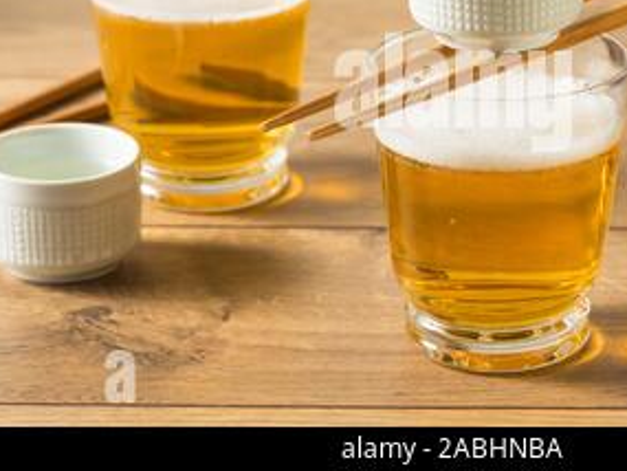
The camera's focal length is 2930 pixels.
Would the glass of beer at (507, 207) go between two walls 20 cm apart? Return a boolean. True
How far away from the viewer does the pair of wooden chopsticks at (564, 40) sit in cm? 100.8
